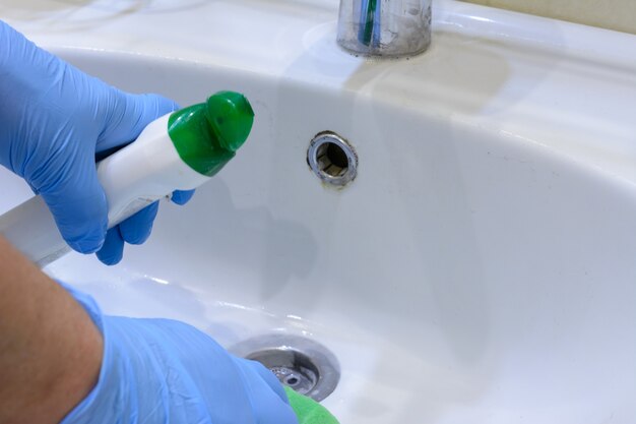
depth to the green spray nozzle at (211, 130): 610 millimeters
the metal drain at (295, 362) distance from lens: 823 millimeters
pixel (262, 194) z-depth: 833 millimeters
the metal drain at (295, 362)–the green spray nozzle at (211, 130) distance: 252 millimeters
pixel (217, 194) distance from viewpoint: 848 millimeters
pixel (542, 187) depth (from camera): 724 millimeters
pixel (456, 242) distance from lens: 771 millimeters
